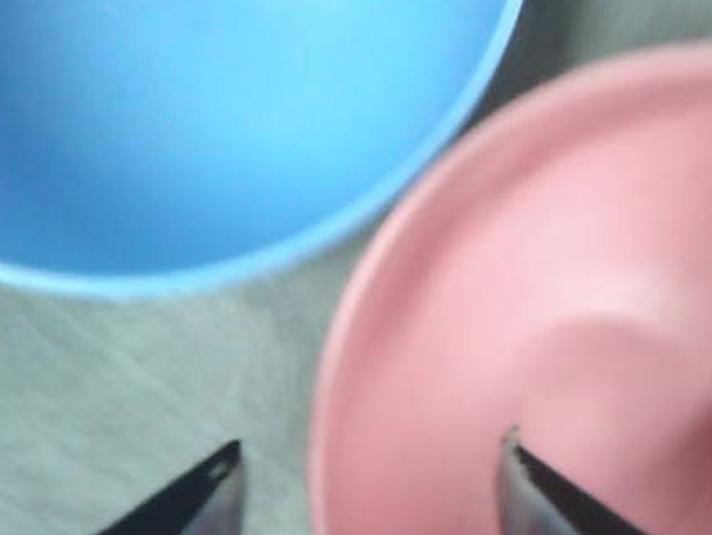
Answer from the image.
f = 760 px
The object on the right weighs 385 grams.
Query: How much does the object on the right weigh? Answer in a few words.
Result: 385 grams
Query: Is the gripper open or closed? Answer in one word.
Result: Open
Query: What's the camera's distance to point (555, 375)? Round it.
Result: approximately 19 centimeters
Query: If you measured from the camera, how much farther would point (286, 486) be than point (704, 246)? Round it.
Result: approximately 3 centimeters
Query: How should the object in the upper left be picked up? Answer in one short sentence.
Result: Grip it gently by the rim and keep it level while lifting.
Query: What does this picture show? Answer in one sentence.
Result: A blue bowl and a pink bowl-like dish sit close together on a grey surface, with the tips of two gripper fingers at the bottom edge.
